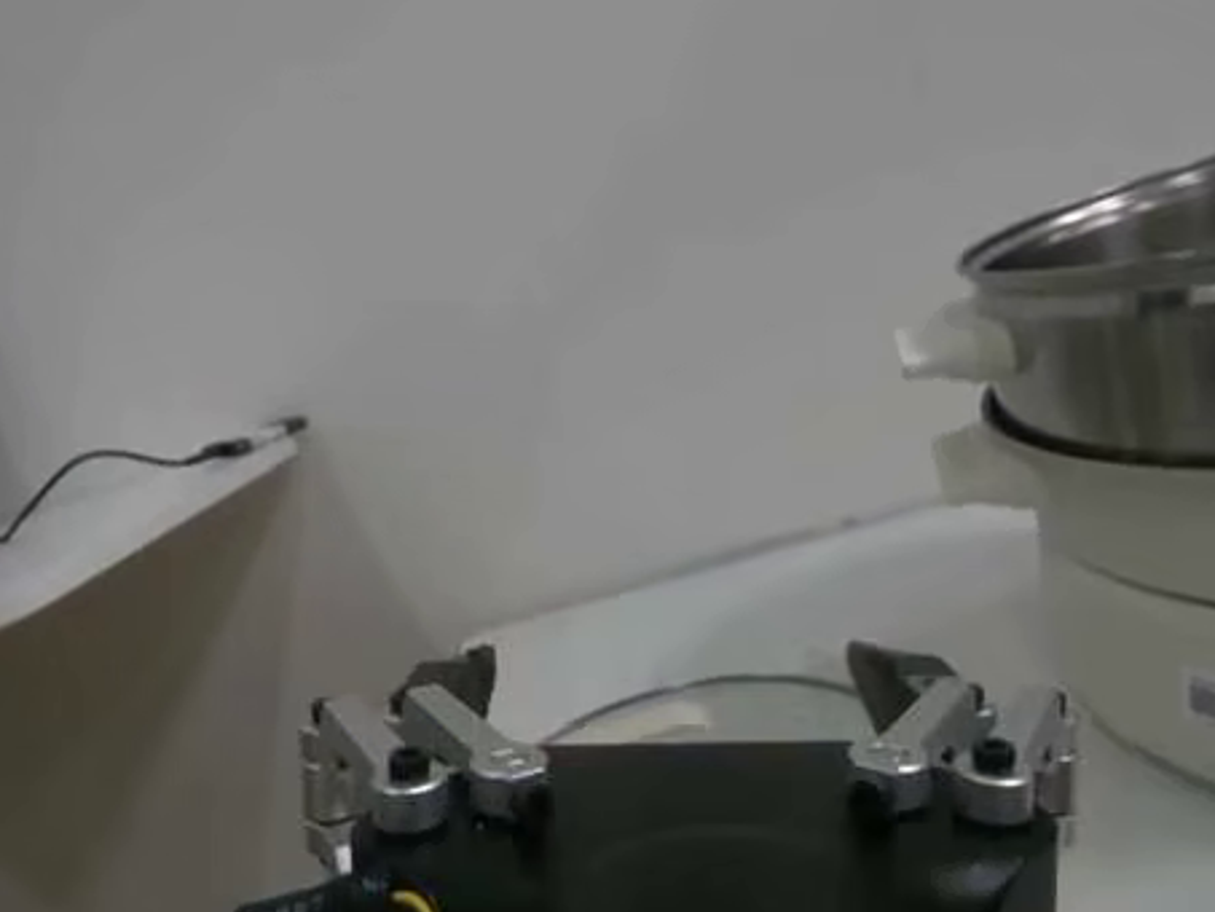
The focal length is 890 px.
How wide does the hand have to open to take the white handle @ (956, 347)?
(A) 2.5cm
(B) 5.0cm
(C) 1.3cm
(B) 5.0cm
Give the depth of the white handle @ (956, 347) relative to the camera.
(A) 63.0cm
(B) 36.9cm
(B) 36.9cm
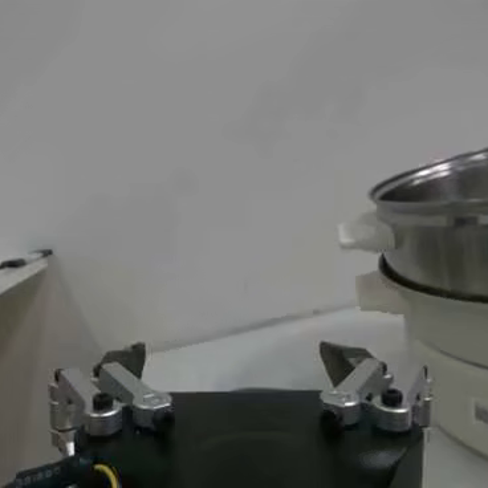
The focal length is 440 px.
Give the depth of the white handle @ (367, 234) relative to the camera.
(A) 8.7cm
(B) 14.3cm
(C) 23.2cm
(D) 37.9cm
(D) 37.9cm
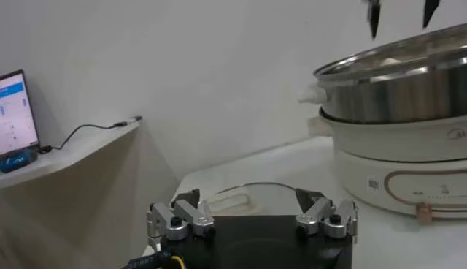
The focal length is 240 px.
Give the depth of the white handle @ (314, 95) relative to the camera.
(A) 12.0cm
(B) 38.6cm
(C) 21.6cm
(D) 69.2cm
(B) 38.6cm
